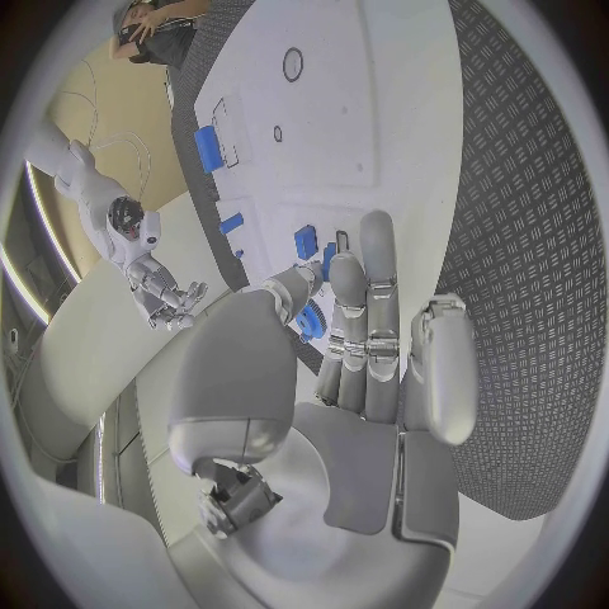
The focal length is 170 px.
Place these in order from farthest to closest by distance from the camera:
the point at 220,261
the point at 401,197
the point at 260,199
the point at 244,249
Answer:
the point at 220,261 → the point at 244,249 → the point at 260,199 → the point at 401,197

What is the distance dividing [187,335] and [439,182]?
1726 mm

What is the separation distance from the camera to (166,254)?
1145 millimetres

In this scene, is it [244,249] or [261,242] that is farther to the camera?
[244,249]

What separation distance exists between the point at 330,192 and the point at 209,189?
36.1cm

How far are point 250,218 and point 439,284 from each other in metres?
0.233

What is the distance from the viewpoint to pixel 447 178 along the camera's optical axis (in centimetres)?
6.4

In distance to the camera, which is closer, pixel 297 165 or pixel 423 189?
pixel 423 189

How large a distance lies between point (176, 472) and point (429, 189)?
134.9cm

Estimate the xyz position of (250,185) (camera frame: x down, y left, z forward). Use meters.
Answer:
(-0.130, 0.076, 0.202)

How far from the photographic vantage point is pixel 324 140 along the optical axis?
0.098 m

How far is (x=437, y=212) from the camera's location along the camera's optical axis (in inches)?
3.05

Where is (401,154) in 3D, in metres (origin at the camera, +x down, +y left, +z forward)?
(-0.070, -0.053, 0.075)

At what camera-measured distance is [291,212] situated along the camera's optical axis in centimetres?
16.8

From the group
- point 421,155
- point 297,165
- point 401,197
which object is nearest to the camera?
point 421,155

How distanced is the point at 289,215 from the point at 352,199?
78 millimetres

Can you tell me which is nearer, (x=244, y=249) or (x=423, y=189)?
(x=423, y=189)

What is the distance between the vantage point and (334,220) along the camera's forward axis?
0.132 meters

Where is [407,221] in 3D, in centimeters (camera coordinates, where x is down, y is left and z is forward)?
(-4.4, -6.3, 9.3)

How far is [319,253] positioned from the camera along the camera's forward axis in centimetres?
16.4

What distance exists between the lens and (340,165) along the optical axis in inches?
3.97

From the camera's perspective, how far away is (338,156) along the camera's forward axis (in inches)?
3.87

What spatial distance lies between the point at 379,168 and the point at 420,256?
0.172ft
